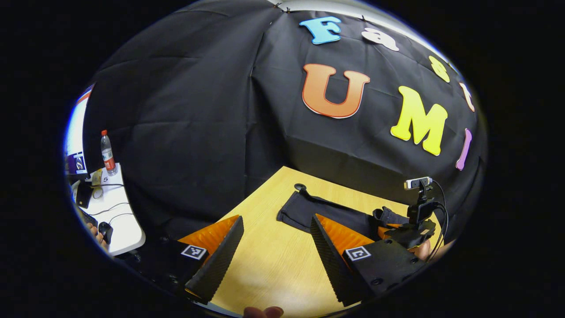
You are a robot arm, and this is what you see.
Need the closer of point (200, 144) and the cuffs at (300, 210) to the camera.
cuffs at (300, 210)
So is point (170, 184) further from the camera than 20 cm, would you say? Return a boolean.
true
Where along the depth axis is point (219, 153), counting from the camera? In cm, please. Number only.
64.2
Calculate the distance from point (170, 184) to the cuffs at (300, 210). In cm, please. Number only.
58.4
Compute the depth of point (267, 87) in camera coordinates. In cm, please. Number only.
60.1
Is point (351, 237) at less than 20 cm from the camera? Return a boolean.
true
